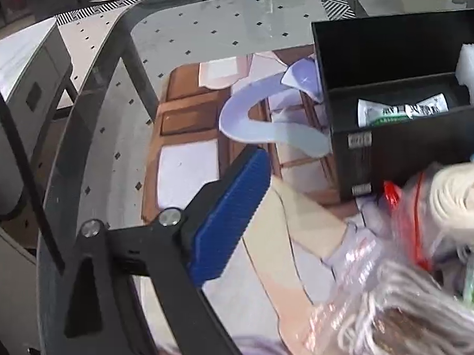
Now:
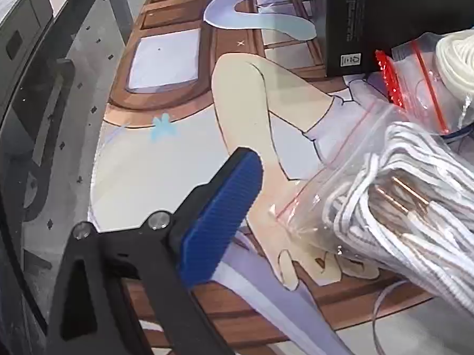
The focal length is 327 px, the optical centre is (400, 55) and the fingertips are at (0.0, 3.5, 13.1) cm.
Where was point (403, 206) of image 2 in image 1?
[401, 336]
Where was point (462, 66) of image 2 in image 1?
[451, 206]
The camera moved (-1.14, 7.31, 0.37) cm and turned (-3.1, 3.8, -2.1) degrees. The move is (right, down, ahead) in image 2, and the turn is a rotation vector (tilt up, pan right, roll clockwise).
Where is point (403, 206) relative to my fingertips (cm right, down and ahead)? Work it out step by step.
Match in image 1: (401, 336)
Lens distortion: too large to triangulate
Depth by eye: about 11.2 cm
Right of the camera: about 0.1 cm
Down from the camera: about 5.6 cm
From the fingertips = (right, down, depth) - fingertips = (0.1, 5.6, 11.2) - (0.0, 3.5, 13.1) = (0.1, 2.1, -1.9) cm
Between the fingers? maybe
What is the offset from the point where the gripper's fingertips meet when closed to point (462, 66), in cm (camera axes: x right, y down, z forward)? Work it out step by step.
Match in image 1: (451, 206)
Lens distortion: too large to triangulate
Depth by eye: about 15.8 cm
Right of the camera = (x - centre x) * depth / focal length = (462 - 400) * 15.8 / 327 = 3.0 cm
Down from the camera = (y - centre y) * depth / focal length = (66 - 55) * 15.8 / 327 = 0.5 cm
From the fingertips = (right, down, depth) - fingertips = (3.0, 0.5, 15.8) - (0.0, 3.5, 13.1) = (3.0, -3.0, 2.7) cm
Between the fingers? no
